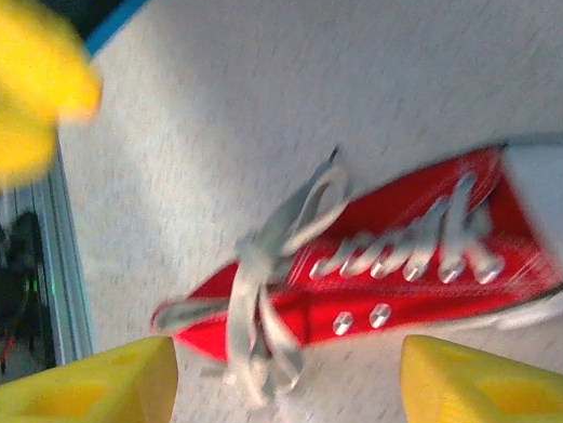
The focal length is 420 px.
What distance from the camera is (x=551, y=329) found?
0.20m

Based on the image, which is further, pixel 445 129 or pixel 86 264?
pixel 86 264

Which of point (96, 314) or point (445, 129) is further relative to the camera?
point (96, 314)

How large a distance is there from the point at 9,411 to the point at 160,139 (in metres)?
0.35

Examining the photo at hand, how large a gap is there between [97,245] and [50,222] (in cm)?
8.9

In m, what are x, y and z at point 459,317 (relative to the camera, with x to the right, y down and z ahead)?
(0.082, 0.049, 0.195)

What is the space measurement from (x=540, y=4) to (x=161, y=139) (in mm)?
310

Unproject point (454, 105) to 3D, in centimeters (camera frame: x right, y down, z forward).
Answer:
(10.7, -6.6, 26.0)

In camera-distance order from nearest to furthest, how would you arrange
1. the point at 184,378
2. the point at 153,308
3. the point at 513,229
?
the point at 513,229, the point at 184,378, the point at 153,308

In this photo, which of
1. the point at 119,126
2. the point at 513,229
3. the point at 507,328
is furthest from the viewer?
the point at 119,126

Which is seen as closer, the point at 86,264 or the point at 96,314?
the point at 96,314

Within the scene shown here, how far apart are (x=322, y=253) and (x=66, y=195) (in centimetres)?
34.6

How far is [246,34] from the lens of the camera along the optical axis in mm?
380

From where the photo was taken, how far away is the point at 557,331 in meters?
0.20

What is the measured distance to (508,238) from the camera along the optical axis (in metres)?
0.18

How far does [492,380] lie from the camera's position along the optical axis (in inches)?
2.78

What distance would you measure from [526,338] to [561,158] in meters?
0.09

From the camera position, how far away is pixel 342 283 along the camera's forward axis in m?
0.21

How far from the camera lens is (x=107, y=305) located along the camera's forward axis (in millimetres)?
357

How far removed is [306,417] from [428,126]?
19.0 cm

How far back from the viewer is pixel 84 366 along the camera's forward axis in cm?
7.6

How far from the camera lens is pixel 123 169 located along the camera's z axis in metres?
0.41

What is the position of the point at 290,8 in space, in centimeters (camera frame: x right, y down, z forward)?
(0.8, -17.7, 36.3)
